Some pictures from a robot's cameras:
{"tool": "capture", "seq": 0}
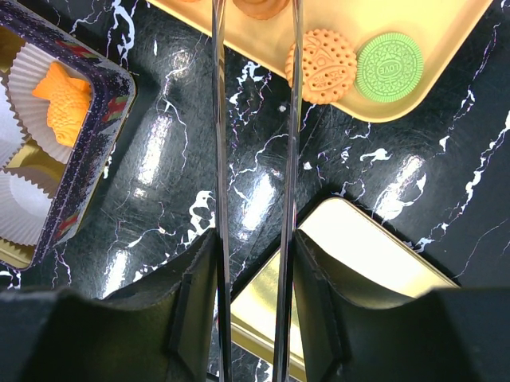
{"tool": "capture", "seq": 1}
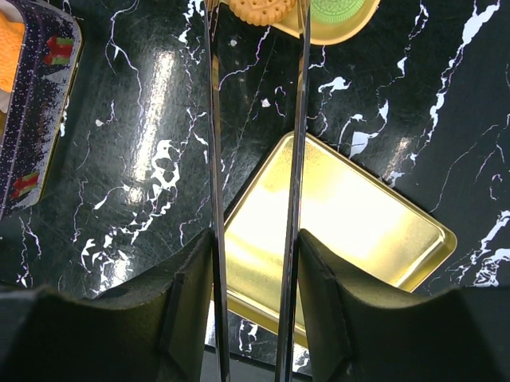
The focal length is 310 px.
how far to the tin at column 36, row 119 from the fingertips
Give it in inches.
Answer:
Around 7.5 inches to the tin at column 36, row 119.
